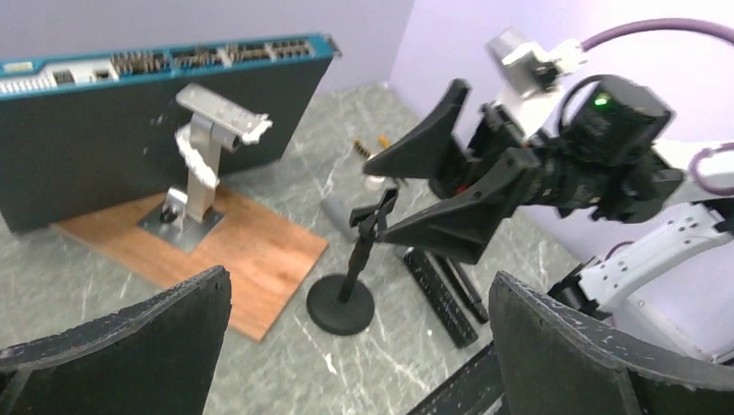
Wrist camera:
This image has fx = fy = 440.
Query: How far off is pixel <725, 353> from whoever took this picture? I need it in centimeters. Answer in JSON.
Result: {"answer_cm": 79.2}
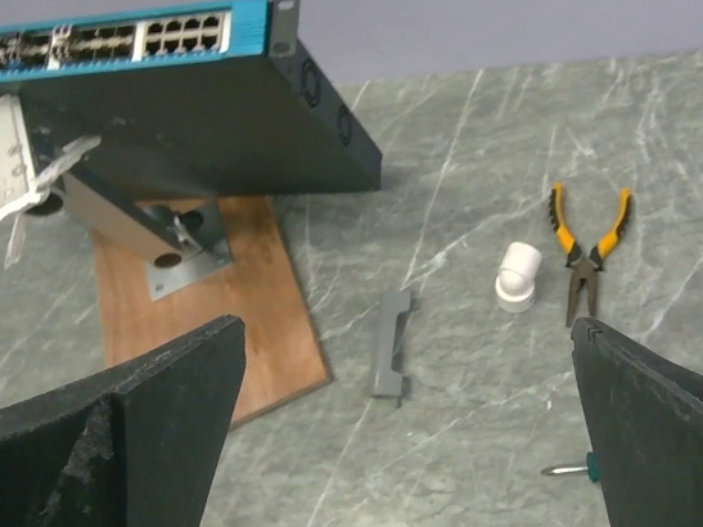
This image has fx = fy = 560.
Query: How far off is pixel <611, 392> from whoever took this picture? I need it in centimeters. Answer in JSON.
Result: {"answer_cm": 11.0}
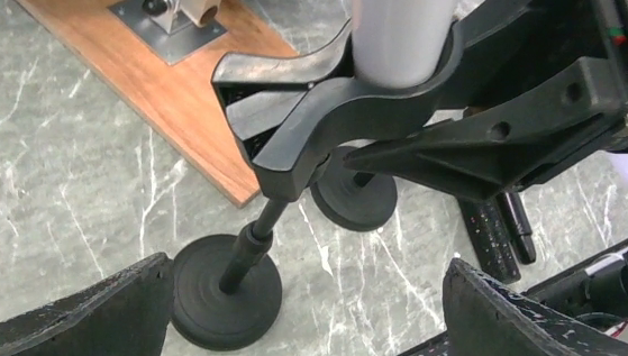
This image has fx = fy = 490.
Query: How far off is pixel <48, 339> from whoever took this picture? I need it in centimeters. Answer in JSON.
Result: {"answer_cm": 8.2}
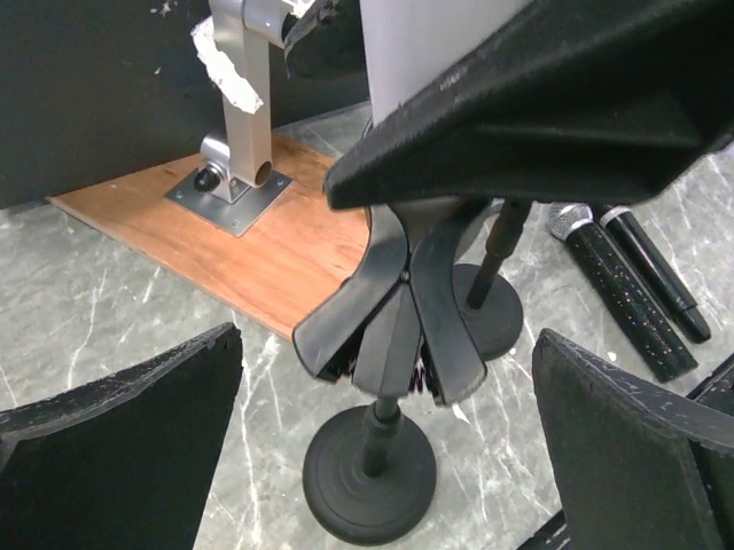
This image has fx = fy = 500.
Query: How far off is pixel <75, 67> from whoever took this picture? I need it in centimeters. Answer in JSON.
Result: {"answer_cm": 40.6}
